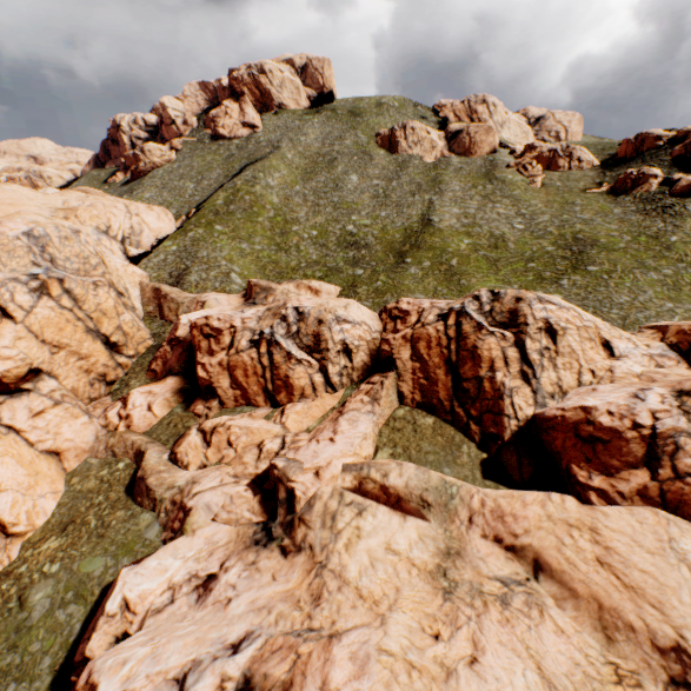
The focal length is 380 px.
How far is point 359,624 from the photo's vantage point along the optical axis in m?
14.1

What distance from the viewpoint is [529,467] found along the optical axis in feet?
75.7

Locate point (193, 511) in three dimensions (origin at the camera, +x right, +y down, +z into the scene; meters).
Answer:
(-9.25, 10.12, 23.19)

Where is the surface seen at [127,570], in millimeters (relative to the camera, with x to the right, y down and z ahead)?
(-11613, 12004, 20363)

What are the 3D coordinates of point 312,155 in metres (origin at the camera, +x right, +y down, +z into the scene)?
(-6.78, -39.50, 78.79)

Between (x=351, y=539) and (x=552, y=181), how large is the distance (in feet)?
220

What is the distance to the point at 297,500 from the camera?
21.5m

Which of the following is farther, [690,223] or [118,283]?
[690,223]

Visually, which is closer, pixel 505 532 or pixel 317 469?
pixel 505 532

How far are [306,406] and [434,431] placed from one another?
10.5m

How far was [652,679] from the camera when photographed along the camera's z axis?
1347cm

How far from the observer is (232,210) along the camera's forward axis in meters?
61.8

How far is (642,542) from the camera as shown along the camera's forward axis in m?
16.9

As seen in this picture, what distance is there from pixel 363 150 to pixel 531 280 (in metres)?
53.7

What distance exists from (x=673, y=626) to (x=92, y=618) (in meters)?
26.9

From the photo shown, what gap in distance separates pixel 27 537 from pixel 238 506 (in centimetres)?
1472

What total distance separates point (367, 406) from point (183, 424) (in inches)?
627

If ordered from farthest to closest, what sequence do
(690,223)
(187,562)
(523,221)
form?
(523,221) → (690,223) → (187,562)

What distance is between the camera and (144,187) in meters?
80.3

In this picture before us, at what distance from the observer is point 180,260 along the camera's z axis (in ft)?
172

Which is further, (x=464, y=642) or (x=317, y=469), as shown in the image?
(x=317, y=469)

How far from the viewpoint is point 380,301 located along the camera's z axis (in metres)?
43.1

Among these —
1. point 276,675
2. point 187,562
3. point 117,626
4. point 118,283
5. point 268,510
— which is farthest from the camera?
point 118,283
